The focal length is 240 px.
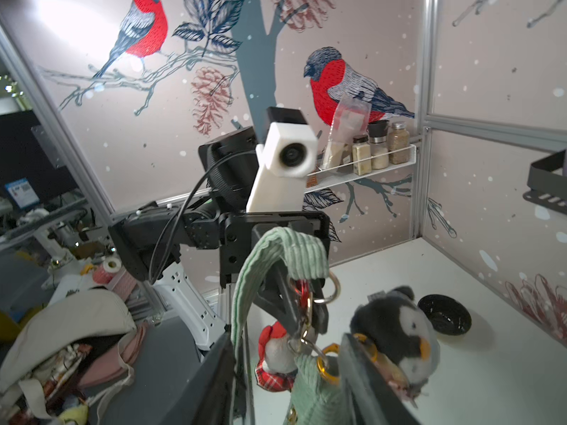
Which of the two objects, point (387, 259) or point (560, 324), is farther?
point (387, 259)

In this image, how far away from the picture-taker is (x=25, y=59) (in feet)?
1.767

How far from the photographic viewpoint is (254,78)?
664 mm

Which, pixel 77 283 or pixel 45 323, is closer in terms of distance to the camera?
pixel 45 323

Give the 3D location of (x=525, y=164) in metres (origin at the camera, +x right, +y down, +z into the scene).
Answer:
(0.579, -0.106, 0.564)

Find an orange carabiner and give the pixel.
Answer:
(324, 363)

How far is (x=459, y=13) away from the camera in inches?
23.84

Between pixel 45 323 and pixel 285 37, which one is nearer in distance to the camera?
pixel 285 37

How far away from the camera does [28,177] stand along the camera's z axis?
66.8 cm

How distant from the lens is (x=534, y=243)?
59.5 cm

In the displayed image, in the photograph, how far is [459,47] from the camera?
628mm

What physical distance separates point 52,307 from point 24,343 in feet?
0.305

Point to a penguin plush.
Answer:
(396,331)

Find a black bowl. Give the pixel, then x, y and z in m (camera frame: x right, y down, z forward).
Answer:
(444, 315), at (0.419, 0.251, 0.621)

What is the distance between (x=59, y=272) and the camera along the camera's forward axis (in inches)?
41.90

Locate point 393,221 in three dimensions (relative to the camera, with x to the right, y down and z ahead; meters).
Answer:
(0.445, 0.035, 0.961)

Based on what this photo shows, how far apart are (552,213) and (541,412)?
0.388m

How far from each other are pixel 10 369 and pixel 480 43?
1416mm

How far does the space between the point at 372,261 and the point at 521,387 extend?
45.0 centimetres

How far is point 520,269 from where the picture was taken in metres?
0.639
